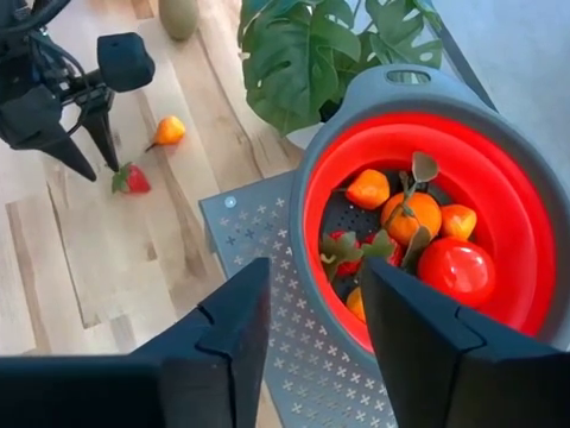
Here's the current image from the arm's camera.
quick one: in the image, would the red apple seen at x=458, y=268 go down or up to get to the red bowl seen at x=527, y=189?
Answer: up
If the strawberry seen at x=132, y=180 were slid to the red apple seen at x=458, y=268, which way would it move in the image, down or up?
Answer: down
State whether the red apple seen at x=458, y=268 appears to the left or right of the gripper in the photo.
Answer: right
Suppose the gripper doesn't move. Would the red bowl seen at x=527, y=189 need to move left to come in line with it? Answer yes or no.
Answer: Yes.
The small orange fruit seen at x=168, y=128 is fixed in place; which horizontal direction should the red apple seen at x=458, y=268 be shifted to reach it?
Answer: left
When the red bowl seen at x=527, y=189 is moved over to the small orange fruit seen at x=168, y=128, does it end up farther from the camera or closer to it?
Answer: farther
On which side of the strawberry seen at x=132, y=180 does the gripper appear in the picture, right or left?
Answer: right
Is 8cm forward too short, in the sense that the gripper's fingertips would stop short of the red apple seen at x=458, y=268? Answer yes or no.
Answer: Yes.
